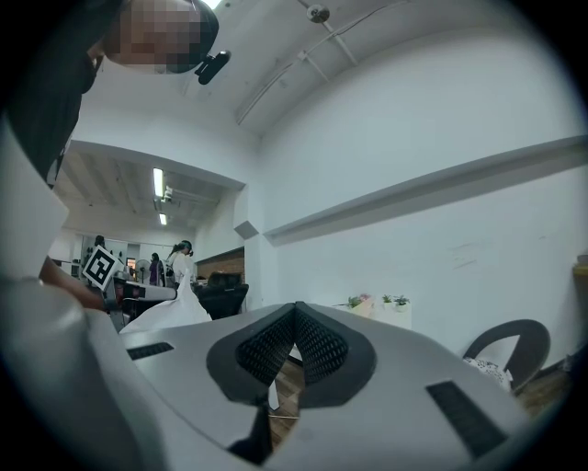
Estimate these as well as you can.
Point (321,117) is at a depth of 1160 mm.
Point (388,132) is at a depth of 718 mm.
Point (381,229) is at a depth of 862 mm.
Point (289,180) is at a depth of 1361 mm.
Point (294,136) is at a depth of 1414 mm.
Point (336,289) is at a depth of 1036 mm.
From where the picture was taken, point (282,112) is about 1616 mm away.
